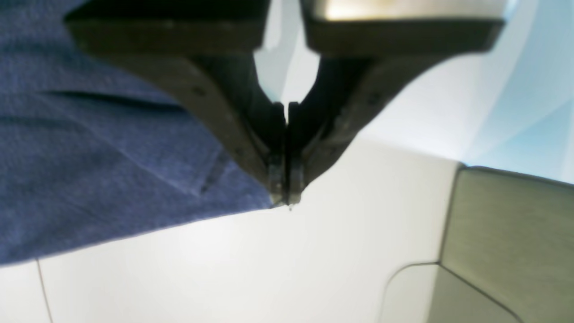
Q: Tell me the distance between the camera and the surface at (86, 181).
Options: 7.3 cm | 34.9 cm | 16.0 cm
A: 16.0 cm
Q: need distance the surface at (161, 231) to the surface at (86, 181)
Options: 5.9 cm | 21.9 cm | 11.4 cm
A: 5.9 cm
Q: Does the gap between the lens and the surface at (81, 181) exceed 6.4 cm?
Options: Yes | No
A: Yes
